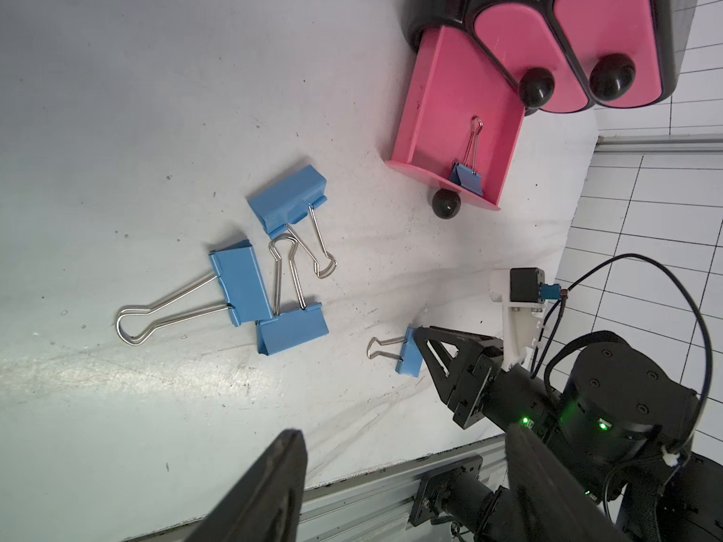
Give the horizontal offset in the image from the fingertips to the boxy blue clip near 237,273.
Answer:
4.0 inches left.
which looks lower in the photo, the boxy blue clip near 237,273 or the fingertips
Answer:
The fingertips.
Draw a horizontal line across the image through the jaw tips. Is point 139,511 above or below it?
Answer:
Below.
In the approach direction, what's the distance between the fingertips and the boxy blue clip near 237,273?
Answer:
About 4.7 inches.
